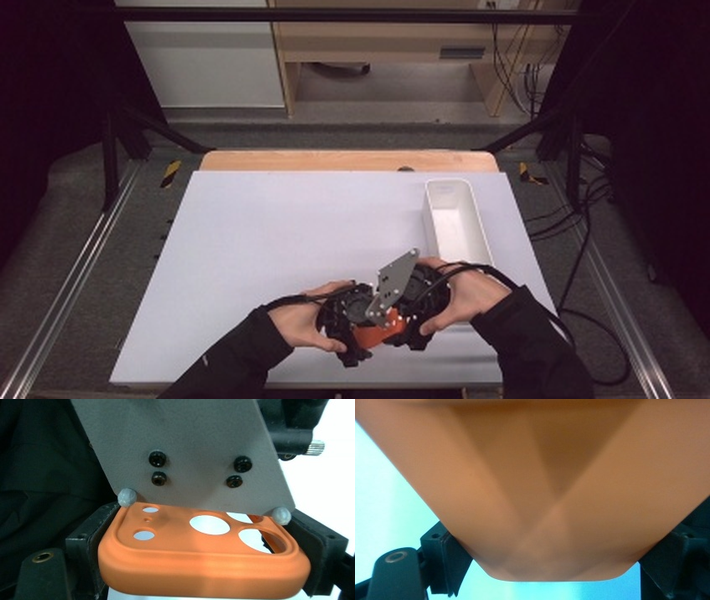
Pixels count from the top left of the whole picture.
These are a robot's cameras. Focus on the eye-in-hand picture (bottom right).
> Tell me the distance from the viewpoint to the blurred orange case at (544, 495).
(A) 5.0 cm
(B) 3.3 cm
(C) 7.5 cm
(A)
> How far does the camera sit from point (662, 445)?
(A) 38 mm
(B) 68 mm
(A)
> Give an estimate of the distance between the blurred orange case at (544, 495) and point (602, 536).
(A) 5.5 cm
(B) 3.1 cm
(B)
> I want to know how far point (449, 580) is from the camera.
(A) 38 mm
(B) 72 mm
(B)
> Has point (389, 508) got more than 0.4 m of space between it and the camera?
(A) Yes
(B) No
(B)
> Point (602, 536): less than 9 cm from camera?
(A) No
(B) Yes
(B)
